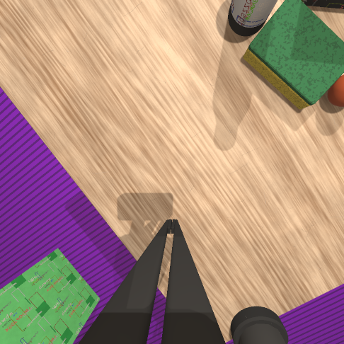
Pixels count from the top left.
**Question:** Please determine whether the point at (13, 186) is closer to the camera than the sponge located at (298, 53). True or false?
**Answer:** False.

**Question:** how far away is the point at (266, 96) from the camera in this shot
**Answer:** About 8.3 in.

**Question:** what is distance of the point at (66, 278) to the camera
**Answer:** About 50.3 in.

**Question:** what is distance of the point at (262, 124) to the camera
**Answer:** About 8.5 in.

**Question:** What is the distance between the camera and the point at (173, 98)?
**Answer:** About 9.0 in.

**Question:** depth of the point at (129, 208)
**Answer:** About 10.1 in.

**Question:** What's the as-the-crow-flies distance from the sponge located at (298, 53) to the point at (66, 278)?
**Answer:** About 70.4 in.

**Question:** Report the depth value at the point at (326, 179).
**Answer:** About 8.4 in.

